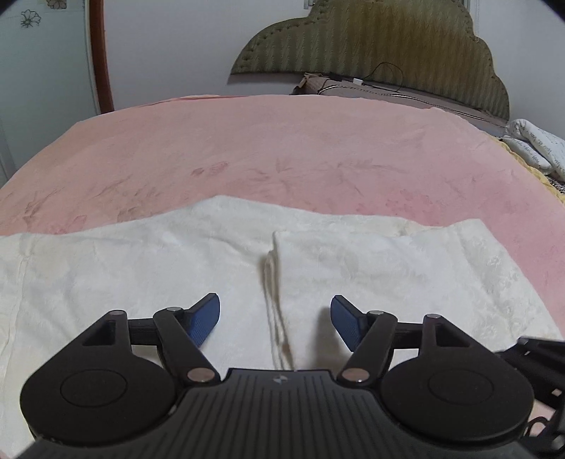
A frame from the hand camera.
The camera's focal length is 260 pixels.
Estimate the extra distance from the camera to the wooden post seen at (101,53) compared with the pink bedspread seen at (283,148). 57.9 cm.
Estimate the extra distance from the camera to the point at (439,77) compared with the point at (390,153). 78.9 cm.
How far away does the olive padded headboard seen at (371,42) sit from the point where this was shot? 107.3 cm.
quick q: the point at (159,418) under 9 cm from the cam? Yes.
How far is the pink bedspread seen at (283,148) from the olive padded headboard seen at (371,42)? 126.3 cm.
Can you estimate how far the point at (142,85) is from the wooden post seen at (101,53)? 36.2 cm.
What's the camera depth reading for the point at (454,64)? 110.7 cm.
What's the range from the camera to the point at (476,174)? 37.8 cm.
